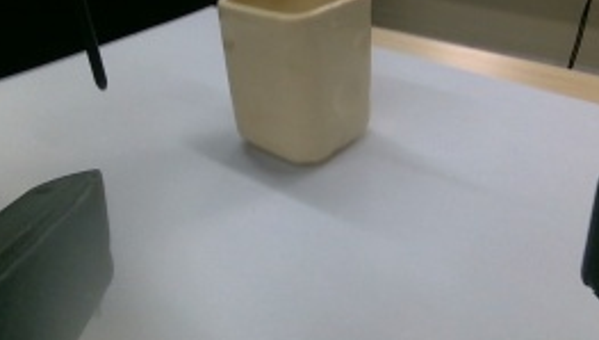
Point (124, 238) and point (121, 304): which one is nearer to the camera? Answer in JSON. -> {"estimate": "point (121, 304)"}
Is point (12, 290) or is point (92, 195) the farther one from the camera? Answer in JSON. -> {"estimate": "point (92, 195)"}
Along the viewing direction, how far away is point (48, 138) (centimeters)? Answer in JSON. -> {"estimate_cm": 41}
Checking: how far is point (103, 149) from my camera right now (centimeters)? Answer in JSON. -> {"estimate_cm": 39}
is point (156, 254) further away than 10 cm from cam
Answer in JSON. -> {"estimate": true}
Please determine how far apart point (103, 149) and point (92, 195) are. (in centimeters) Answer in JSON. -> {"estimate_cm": 33}
